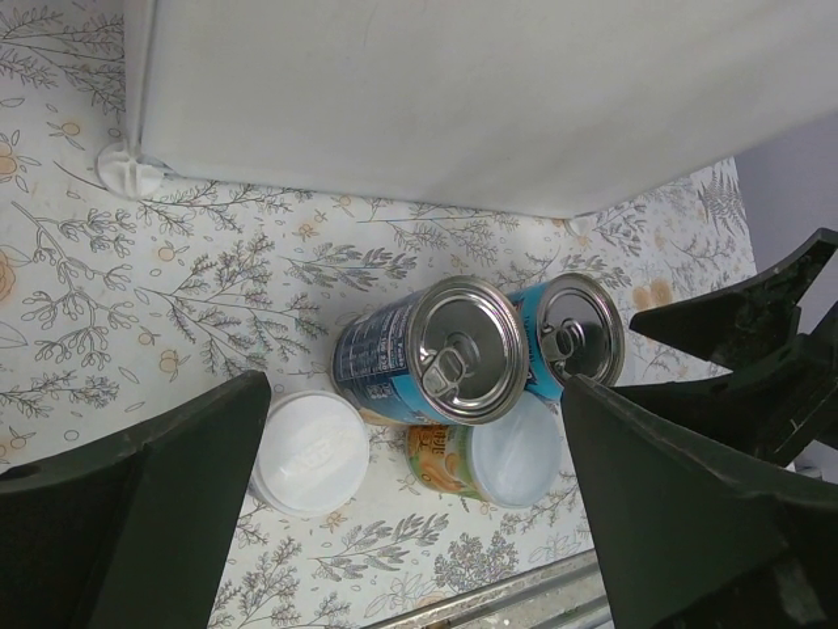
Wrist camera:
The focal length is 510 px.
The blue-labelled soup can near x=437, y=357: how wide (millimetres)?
approx. 76 mm

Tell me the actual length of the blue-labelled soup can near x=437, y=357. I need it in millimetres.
approx. 127 mm

